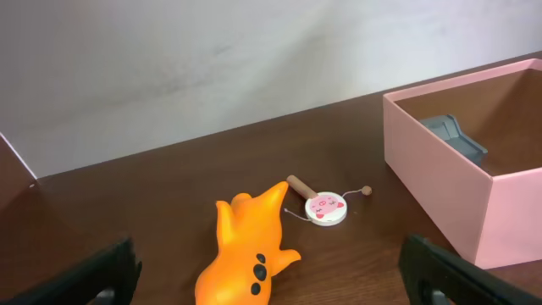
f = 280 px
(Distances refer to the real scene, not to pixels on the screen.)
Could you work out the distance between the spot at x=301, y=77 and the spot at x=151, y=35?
310 mm
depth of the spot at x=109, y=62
545 mm
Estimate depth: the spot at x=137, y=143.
631 mm
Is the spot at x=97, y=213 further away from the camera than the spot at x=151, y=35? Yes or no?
no
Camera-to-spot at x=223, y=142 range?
577 mm
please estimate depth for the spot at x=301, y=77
592 mm
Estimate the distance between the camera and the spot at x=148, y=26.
522 mm
